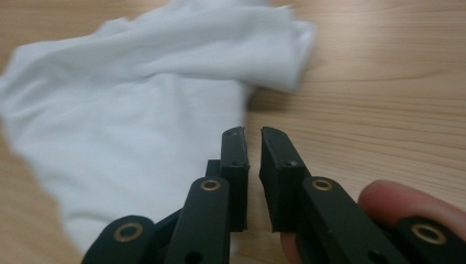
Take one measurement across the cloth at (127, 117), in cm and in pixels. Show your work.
Actual size ≈ 20.6 cm
Opposite edges: (27, 159), (312, 40)
Apparent size = √((312 − 27)² + (159 − 40)²) = 309 px
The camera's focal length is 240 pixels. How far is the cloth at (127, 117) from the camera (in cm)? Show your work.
Depth = focal length × actual size ÷ apparent size = 240 × 20.6 ÷ 309 = 16.0 cm
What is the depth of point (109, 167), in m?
0.13
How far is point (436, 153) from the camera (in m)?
0.12
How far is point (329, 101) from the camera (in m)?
0.14
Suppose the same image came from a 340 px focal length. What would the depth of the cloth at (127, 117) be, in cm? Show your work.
Depth = focal length × actual size ÷ apparent size = 340 × 20.6 ÷ 309 = 22.7 cm
